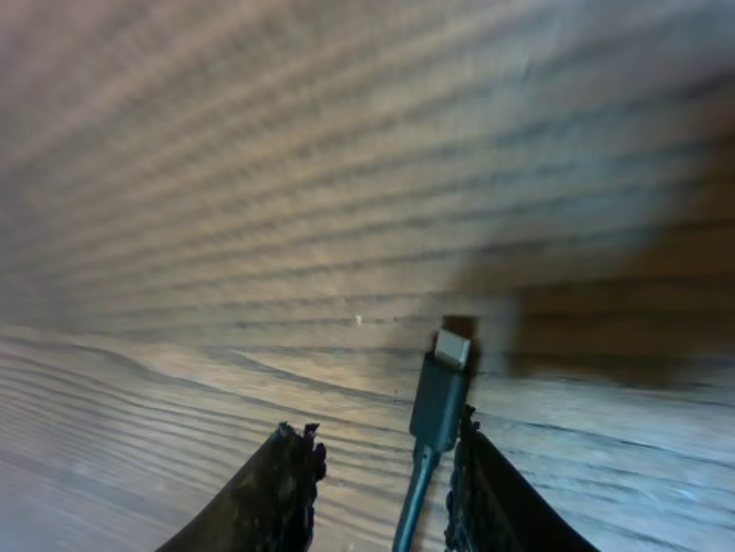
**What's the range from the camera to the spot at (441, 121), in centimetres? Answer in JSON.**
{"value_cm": 10.3}

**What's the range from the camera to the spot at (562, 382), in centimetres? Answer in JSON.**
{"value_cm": 10.5}

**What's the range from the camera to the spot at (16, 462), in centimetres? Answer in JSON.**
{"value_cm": 27.1}

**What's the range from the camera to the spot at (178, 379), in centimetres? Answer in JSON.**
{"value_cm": 17.4}

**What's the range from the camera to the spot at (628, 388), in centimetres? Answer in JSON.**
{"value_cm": 9.8}

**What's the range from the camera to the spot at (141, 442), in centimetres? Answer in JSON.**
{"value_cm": 20.0}

